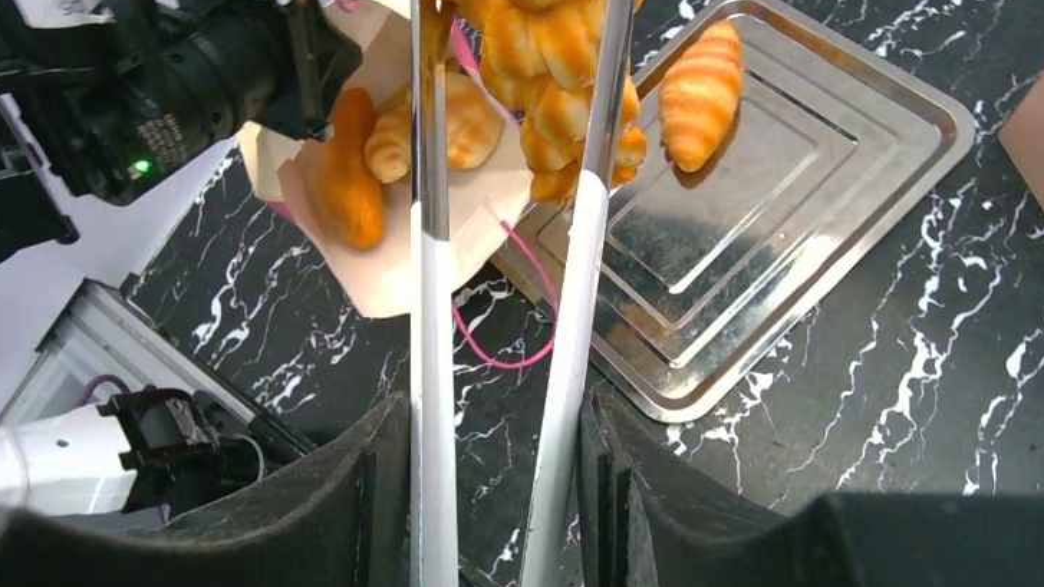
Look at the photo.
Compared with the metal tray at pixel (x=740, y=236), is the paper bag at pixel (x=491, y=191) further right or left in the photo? Left.
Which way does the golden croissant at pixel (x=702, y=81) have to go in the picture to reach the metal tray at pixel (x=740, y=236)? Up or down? Down.
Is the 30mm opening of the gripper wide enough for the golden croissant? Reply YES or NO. NO.
